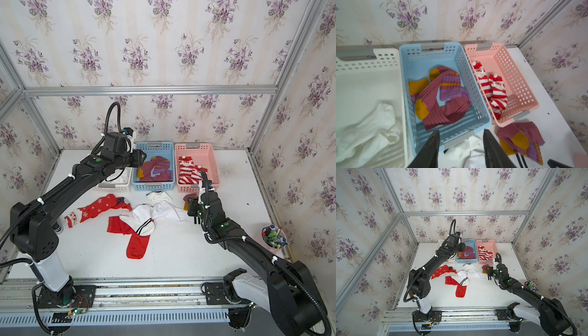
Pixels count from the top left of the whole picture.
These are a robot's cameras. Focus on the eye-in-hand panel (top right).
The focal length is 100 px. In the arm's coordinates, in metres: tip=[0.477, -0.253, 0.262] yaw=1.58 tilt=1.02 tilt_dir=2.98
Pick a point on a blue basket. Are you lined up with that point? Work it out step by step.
Blue basket: pixel (417, 57)
Going straight down, the gripper lands at: (439, 138)
Gap right in the image ~ -0.111 m
Gap up in the image ~ 0.241 m
Image right, in the arm's axes = (cos(yaw), sin(yaw)) = (cos(1.58), sin(1.58)) = (-0.009, 1.000)
Image up, in the arm's axes = (-sin(yaw), cos(yaw)) = (-1.000, -0.009)
Move = gap right * image right + gap up * image up = -0.111 * (-0.009, 1.000) + 0.241 * (-1.000, -0.009) = (-0.240, -0.113) m
Goal = tip + move = (0.477, -0.253) + (-0.240, -0.113) = (0.237, -0.366) m
Length of the move = sqrt((-0.240)**2 + (-0.113)**2) = 0.265 m
Lined up (within 0.02 m)? 0.265 >= 0.02, so no
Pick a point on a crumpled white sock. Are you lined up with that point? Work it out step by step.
Crumpled white sock: pixel (372, 129)
Going straight down, the gripper lands at: (439, 138)
Gap right in the image ~ -0.166 m
Gap up in the image ~ 0.018 m
Image right, in the arm's axes = (cos(yaw), sin(yaw)) = (cos(1.58), sin(1.58)) = (-0.009, 1.000)
Image up, in the arm's axes = (-sin(yaw), cos(yaw)) = (-1.000, -0.009)
Move = gap right * image right + gap up * image up = -0.166 * (-0.009, 1.000) + 0.018 * (-1.000, -0.009) = (-0.017, -0.166) m
Goal = tip + move = (0.477, -0.253) + (-0.017, -0.166) = (0.460, -0.419) m
Length of the move = sqrt((-0.017)**2 + (-0.166)**2) = 0.167 m
Lined up (within 0.02 m)? 0.167 >= 0.02, so no
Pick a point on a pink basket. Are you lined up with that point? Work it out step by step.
Pink basket: pixel (514, 77)
Going straight down, the gripper lands at: (439, 138)
Gap right in the image ~ 0.297 m
Gap up in the image ~ 0.223 m
Image right, in the arm's axes = (cos(yaw), sin(yaw)) = (cos(1.58), sin(1.58)) = (-0.009, 1.000)
Image up, in the arm's axes = (-sin(yaw), cos(yaw)) = (-1.000, -0.009)
Move = gap right * image right + gap up * image up = 0.297 * (-0.009, 1.000) + 0.223 * (-1.000, -0.009) = (-0.226, 0.295) m
Goal = tip + move = (0.477, -0.253) + (-0.226, 0.295) = (0.251, 0.042) m
Length of the move = sqrt((-0.226)**2 + 0.295**2) = 0.372 m
Lined up (within 0.02 m)? 0.372 >= 0.02, so no
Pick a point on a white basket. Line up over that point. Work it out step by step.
White basket: pixel (360, 64)
Going straight down, the gripper lands at: (439, 138)
Gap right in the image ~ -0.257 m
Gap up in the image ~ 0.179 m
Image right, in the arm's axes = (cos(yaw), sin(yaw)) = (cos(1.58), sin(1.58)) = (-0.009, 1.000)
Image up, in the arm's axes = (-sin(yaw), cos(yaw)) = (-1.000, -0.009)
Move = gap right * image right + gap up * image up = -0.257 * (-0.009, 1.000) + 0.179 * (-1.000, -0.009) = (-0.177, -0.259) m
Goal = tip + move = (0.477, -0.253) + (-0.177, -0.259) = (0.300, -0.512) m
Length of the move = sqrt((-0.177)**2 + (-0.259)**2) = 0.314 m
Lined up to begin with (within 0.02 m)? 0.314 >= 0.02, so no
